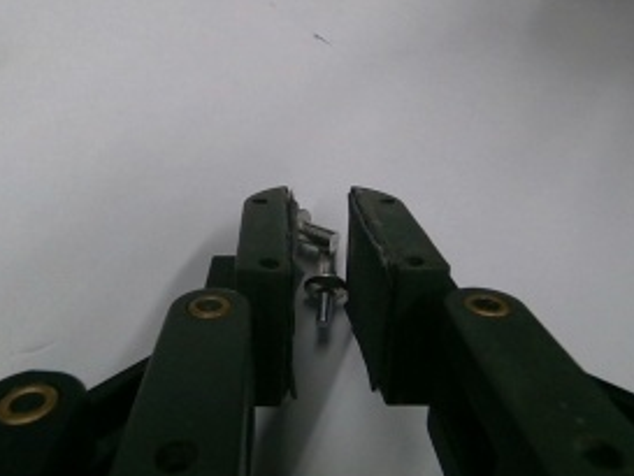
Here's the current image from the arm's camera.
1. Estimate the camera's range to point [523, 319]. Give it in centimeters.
7 centimeters.
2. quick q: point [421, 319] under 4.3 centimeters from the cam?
No.
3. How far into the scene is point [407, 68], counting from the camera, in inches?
6 inches.
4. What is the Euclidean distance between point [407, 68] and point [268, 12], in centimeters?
5 centimeters.
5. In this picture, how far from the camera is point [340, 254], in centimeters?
11 centimeters.
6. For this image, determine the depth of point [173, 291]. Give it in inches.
4 inches.
